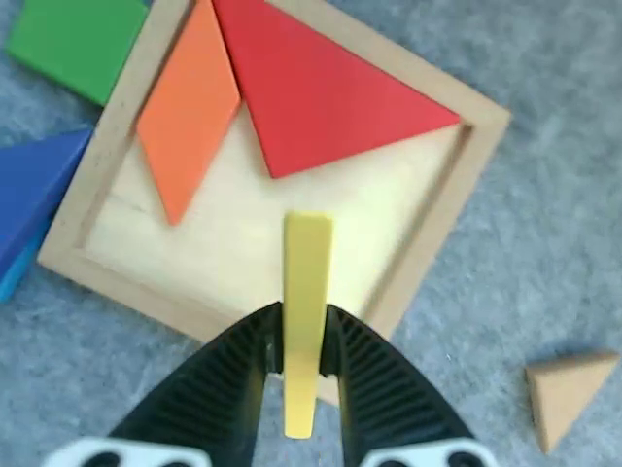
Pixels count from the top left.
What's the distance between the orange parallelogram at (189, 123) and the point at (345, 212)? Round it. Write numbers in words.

six centimetres

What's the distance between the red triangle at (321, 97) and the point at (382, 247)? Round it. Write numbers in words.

six centimetres

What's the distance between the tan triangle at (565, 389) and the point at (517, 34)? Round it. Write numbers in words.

thirteen centimetres

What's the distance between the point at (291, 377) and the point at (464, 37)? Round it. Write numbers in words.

thirteen centimetres

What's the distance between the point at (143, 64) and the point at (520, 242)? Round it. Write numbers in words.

fifteen centimetres

